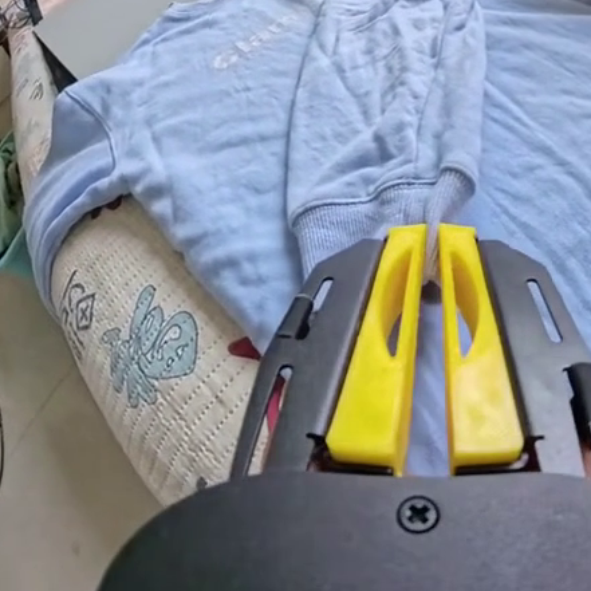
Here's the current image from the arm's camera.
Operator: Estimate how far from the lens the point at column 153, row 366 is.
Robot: 0.245 meters
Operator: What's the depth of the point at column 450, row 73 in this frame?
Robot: 0.230 meters
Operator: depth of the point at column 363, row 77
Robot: 0.269 meters
